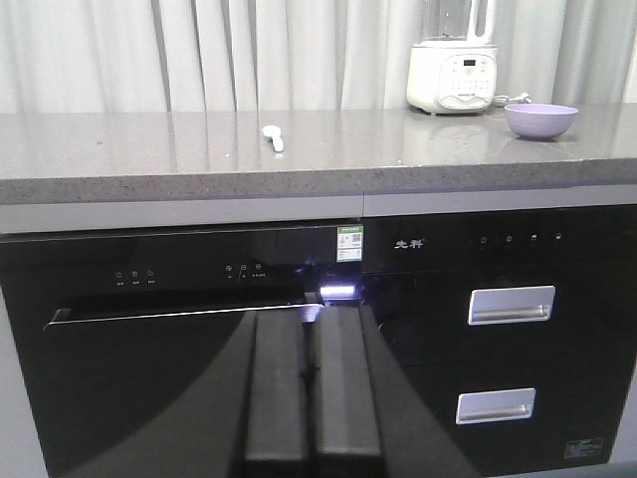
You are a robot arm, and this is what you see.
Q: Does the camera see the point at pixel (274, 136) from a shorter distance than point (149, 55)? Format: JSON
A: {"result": true}
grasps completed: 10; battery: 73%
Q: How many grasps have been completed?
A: 10 grasps
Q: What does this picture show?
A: It shows a gripper's view of a kitchen counter above a glossy black built-in appliance front.
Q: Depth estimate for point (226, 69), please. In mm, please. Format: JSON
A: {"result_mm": 1326}
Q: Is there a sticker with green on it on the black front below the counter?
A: Yes, there is.
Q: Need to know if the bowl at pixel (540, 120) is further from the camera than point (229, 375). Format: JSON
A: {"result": true}
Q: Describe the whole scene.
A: A kitchen counter with a grey speckled top runs across the view, with a white appliance, a purple bowl and a small white object on it. Below it is a glossy black built-in unit with silver recessed handles on the right. Dark gripper parts reach in from the bottom of the picture.
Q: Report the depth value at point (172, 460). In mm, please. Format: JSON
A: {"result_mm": 65}
